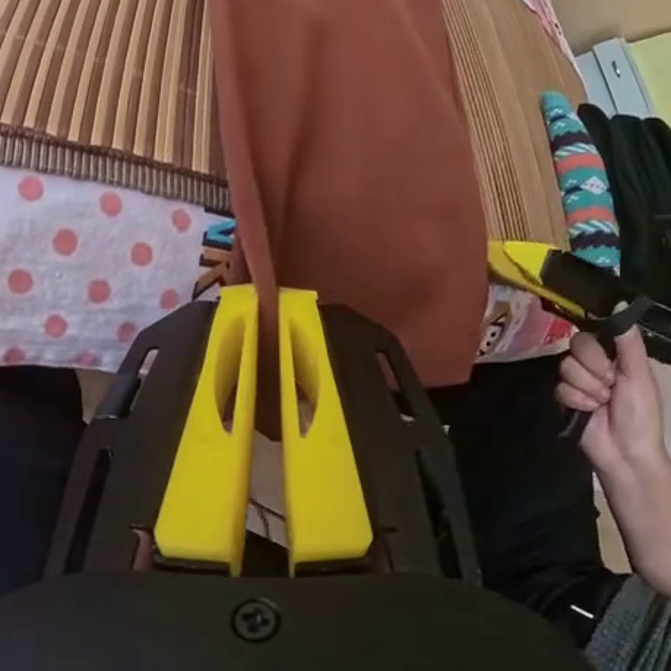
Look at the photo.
Prompt: Distance of pixel (199, 46) from the lens in millimeters? Use a full sentence.
Response: Relative to the camera, pixel (199, 46) sits at a depth of 182 millimeters.

Prompt: If you measured from the camera, would pixel (139, 151) or pixel (19, 199) be closer? Use a full sentence.
Response: Of pixel (139, 151) and pixel (19, 199), nearest the camera position is pixel (19, 199).

Prompt: Ranking pixel (499, 477) and pixel (110, 44) by distance from the camera, which comes out farther? Use a full sentence.
Response: When pixel (499, 477) and pixel (110, 44) are compared by camera distance, the farther is pixel (499, 477).

Prompt: What distance separates pixel (124, 183) from the camera in millimeters? Use a full sentence.
Response: Along the camera's viewing axis, pixel (124, 183) is 153 millimeters out.

Prompt: Camera distance of pixel (170, 221) in millimeters? Use a full sentence.
Response: The range from the camera to pixel (170, 221) is 173 millimeters.

Prompt: How distant is pixel (199, 46) from pixel (124, 183) in millimeters? Use a full sentence.
Response: The 3D distance between pixel (124, 183) and pixel (199, 46) comes to 100 millimeters.

